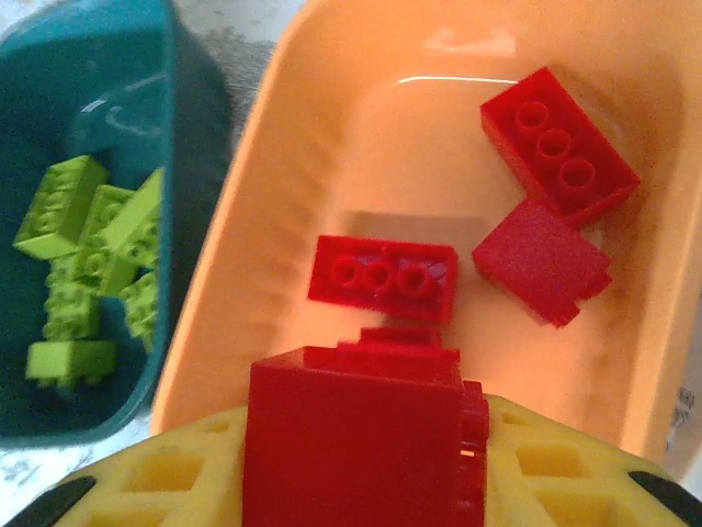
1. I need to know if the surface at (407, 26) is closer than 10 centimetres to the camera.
No.
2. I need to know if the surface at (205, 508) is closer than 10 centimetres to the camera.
Yes.
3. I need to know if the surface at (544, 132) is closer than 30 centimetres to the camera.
Yes.
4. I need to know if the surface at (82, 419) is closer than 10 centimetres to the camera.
No.
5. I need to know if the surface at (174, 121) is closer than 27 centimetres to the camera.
Yes.
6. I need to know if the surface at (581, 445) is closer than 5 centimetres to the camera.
No.
